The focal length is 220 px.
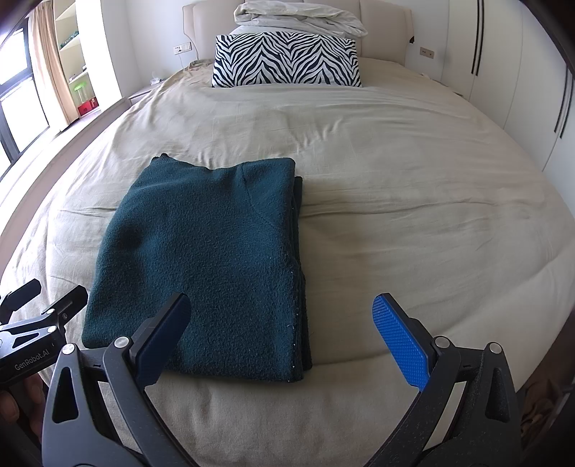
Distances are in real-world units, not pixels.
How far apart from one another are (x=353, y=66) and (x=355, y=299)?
839 millimetres

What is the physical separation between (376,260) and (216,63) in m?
0.883

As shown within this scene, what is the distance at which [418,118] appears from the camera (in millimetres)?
447

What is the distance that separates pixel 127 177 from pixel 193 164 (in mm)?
137

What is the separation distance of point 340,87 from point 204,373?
0.800 meters

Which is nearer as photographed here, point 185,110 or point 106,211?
point 106,211

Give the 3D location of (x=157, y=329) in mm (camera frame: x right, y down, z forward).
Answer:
(-46, 37, 69)

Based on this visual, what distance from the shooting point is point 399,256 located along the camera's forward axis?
0.211 metres

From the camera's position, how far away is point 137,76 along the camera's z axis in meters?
1.461

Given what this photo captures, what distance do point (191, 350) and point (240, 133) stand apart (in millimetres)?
371

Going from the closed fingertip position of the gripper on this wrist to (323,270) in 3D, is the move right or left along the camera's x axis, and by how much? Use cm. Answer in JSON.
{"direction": "right", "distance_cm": 4.1}

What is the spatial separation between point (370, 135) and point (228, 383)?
0.437 metres

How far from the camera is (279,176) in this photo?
271 millimetres

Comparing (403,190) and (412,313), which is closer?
(412,313)

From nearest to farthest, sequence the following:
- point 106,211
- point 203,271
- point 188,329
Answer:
point 188,329 → point 203,271 → point 106,211

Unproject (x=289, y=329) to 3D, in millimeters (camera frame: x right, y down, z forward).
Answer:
(7, 75, 157)

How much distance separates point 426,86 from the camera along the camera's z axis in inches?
31.07

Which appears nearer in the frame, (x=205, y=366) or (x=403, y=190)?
(x=205, y=366)

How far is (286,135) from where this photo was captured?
37.4 centimetres

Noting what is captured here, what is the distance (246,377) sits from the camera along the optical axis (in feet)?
0.444

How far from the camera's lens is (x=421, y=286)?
0.613 ft

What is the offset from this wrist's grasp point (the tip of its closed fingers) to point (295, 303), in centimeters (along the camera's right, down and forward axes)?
(1.1, 2.0, 4.0)

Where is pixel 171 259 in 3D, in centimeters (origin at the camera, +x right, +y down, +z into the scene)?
(-10.4, 2.7, 19.4)

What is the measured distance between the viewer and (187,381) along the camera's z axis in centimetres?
14.1

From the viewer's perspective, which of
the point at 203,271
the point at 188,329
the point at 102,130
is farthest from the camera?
the point at 102,130

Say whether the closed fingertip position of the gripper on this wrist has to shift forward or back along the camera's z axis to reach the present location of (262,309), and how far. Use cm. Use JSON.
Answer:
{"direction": "forward", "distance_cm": 4.2}

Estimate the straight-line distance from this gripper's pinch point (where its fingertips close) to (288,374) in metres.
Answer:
0.067
